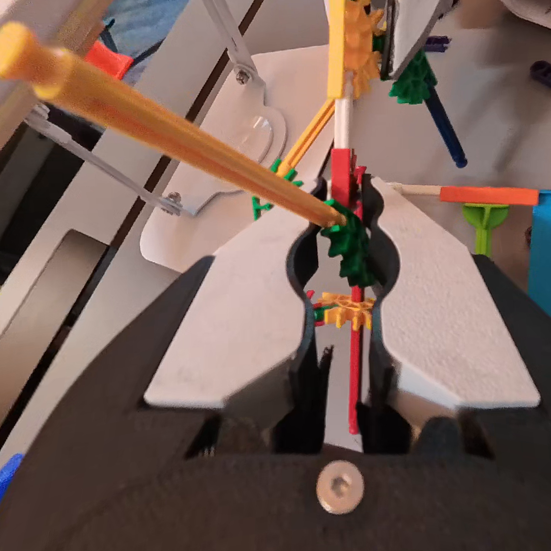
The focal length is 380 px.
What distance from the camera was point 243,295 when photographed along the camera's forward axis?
0.286 feet

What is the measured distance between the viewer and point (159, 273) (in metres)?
0.344

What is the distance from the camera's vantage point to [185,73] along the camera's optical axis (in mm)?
452

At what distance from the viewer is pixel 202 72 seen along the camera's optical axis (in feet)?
1.413

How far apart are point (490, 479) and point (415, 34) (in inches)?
4.93

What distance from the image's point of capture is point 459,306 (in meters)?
0.076

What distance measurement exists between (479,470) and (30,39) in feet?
0.243

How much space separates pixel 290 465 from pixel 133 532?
0.062 ft

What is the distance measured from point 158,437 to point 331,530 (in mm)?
30

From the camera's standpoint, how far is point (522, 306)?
74 millimetres

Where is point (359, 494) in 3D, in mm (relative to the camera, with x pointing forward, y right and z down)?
(53, 11, 27)

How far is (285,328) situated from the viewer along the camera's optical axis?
0.078m

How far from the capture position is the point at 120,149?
473 millimetres

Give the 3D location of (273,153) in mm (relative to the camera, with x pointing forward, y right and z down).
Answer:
(299, 0, -99)

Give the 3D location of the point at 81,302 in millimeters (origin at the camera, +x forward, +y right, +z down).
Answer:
(407, -175, 18)

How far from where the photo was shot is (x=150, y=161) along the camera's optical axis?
422 mm
